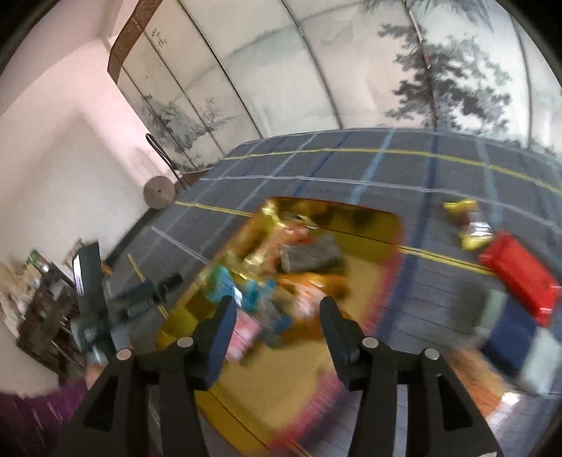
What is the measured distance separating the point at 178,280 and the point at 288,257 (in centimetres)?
15.9

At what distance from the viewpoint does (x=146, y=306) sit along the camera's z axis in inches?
7.92

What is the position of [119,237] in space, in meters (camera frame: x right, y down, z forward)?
(-2.343, -0.075, 2.590)

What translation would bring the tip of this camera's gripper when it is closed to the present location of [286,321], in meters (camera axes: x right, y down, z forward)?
(0.007, 0.034, 0.055)

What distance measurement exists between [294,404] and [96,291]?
22.6 centimetres

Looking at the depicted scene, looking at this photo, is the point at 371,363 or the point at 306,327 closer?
the point at 371,363

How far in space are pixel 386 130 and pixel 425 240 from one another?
0.34m

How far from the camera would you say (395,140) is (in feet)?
1.17

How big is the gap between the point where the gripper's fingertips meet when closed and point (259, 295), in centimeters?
9.6

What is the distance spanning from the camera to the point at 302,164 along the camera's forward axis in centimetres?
42.4

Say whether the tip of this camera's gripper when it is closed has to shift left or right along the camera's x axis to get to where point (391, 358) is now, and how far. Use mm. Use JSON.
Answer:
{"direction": "right", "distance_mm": 40}

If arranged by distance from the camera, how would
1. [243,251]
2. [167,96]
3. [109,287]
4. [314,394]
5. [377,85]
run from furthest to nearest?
[167,96], [377,85], [109,287], [243,251], [314,394]

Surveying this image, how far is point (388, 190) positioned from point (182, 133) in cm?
185.7

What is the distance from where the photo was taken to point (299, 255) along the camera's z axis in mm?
223

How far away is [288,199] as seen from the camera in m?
0.27

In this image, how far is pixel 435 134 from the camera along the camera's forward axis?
1.044ft

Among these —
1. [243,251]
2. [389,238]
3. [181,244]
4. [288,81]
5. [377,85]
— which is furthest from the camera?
[288,81]

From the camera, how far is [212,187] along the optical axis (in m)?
0.55

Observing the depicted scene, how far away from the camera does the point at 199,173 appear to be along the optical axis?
199.2 centimetres

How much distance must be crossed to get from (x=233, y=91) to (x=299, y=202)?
1156 mm

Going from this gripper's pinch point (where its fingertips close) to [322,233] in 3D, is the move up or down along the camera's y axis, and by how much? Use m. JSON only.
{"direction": "up", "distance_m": 0.048}

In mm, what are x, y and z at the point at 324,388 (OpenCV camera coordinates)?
(39, 121, 147)

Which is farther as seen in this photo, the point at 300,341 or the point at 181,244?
the point at 181,244

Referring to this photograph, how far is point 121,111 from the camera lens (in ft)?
6.32

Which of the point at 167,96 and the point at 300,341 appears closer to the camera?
the point at 300,341

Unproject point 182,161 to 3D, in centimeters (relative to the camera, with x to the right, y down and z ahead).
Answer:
(-97.4, -83.7, 196.1)

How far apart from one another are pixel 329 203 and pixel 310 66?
36.02 inches
